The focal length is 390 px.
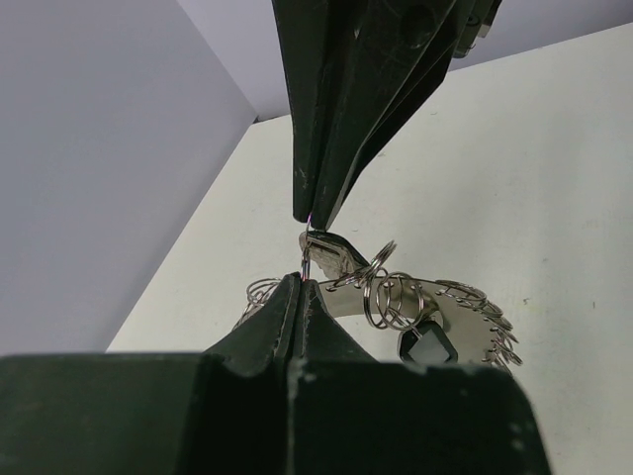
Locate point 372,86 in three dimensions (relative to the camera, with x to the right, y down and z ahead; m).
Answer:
(0.016, -0.042, 0.105)

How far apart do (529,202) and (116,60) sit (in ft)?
2.199

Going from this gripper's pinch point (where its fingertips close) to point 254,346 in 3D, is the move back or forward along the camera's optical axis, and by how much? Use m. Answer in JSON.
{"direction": "back", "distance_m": 0.067}

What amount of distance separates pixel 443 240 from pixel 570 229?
12.0 cm

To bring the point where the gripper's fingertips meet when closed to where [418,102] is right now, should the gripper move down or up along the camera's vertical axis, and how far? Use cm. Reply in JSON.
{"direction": "up", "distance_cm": 7.0}

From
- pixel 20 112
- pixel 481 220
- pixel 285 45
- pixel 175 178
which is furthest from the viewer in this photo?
pixel 175 178

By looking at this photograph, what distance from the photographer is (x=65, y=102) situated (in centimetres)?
59.1

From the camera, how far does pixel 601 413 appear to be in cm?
27.3

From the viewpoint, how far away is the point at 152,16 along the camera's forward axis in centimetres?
70.8

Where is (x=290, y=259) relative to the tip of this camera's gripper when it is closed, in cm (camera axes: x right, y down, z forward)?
(-2.8, 0.8, 39.1)

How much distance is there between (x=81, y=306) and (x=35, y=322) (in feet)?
0.215

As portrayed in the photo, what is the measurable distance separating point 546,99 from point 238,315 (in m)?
0.484

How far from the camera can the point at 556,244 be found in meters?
0.364

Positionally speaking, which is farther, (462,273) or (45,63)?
(45,63)

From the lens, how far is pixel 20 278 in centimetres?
54.6

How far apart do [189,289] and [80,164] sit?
0.858ft

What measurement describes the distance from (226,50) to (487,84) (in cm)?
53.1

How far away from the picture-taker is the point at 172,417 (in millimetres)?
31

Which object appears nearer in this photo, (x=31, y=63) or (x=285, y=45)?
(x=285, y=45)

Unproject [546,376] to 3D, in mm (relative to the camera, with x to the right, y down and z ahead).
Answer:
(183, 106, 303)

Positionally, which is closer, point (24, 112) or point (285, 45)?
point (285, 45)

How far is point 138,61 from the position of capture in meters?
0.687

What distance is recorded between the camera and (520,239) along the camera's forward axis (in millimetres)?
386

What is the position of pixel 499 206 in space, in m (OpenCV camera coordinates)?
(0.203, -0.039, 0.423)

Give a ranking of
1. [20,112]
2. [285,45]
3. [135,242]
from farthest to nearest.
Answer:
[135,242]
[20,112]
[285,45]

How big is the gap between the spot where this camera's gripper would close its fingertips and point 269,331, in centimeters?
5.8

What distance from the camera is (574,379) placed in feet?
0.962
